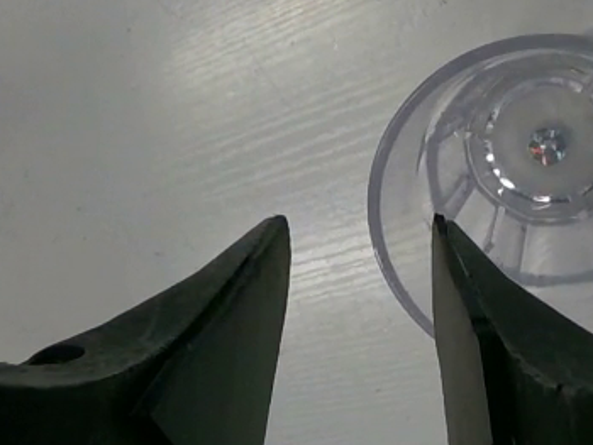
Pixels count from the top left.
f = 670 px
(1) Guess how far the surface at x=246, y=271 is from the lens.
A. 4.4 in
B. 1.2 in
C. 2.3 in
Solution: A. 4.4 in
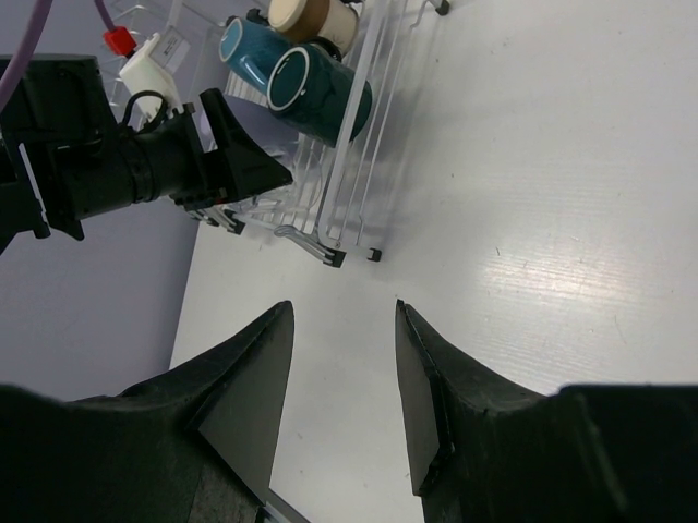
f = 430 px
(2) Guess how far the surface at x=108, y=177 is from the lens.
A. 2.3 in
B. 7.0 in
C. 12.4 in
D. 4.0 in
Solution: C. 12.4 in
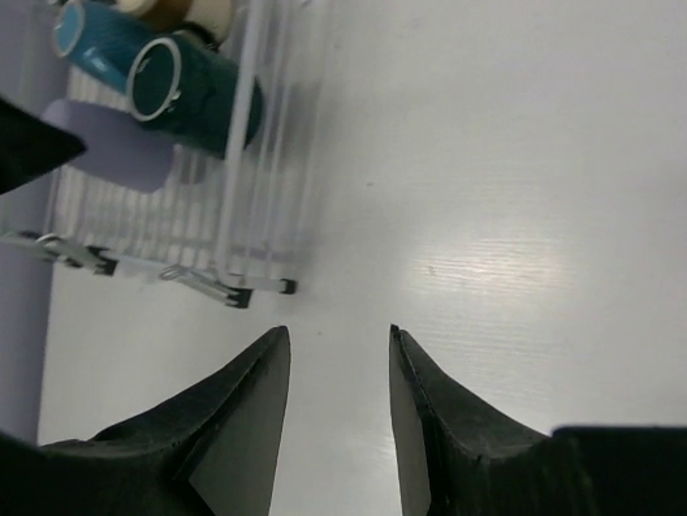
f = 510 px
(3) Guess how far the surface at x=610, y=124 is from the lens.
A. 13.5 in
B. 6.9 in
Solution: A. 13.5 in
